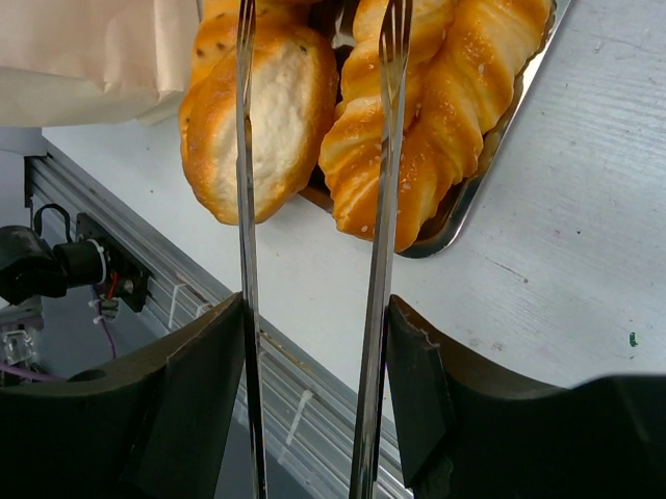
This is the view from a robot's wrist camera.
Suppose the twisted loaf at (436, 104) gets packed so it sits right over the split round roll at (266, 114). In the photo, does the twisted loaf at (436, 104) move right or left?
left
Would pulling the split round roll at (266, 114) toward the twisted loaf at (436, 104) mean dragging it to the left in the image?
no
